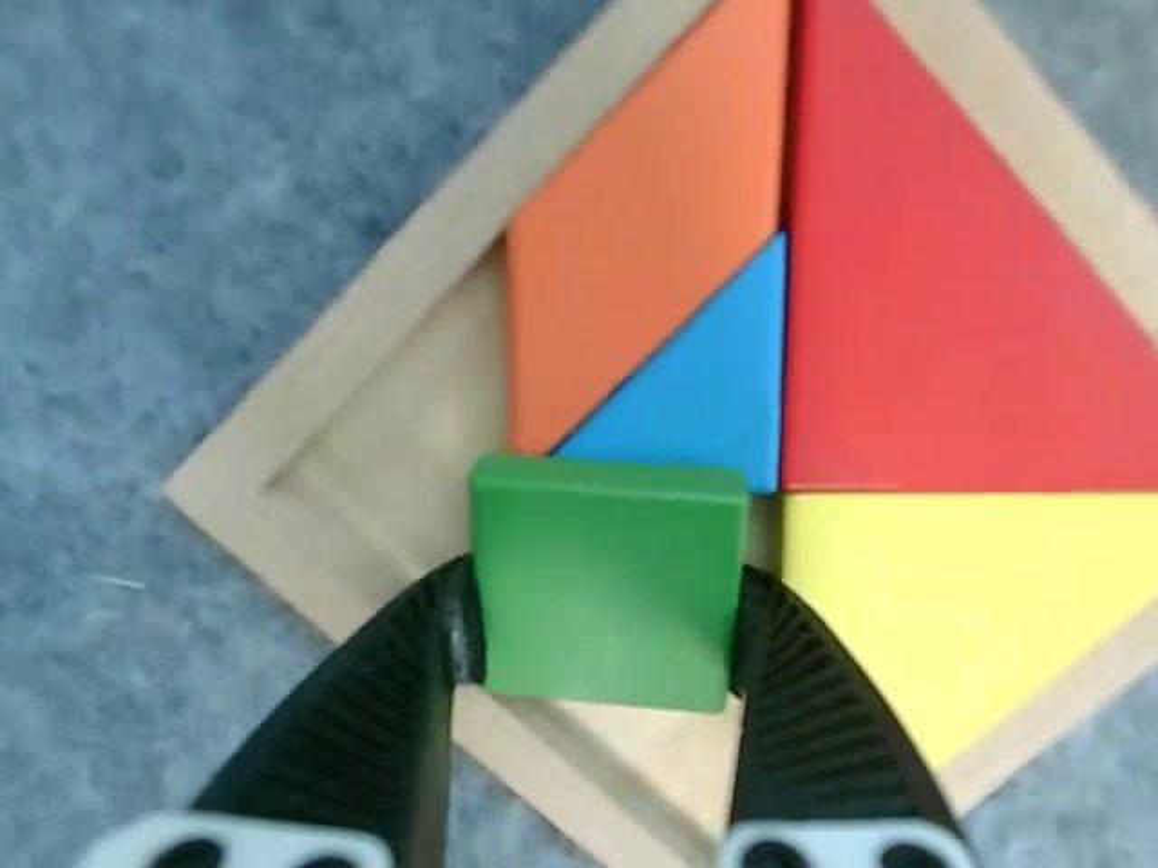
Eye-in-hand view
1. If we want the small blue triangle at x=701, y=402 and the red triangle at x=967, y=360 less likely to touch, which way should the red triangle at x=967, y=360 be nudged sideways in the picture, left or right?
right
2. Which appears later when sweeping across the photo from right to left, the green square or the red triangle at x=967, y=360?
the green square
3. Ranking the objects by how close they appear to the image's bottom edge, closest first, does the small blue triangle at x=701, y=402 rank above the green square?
no
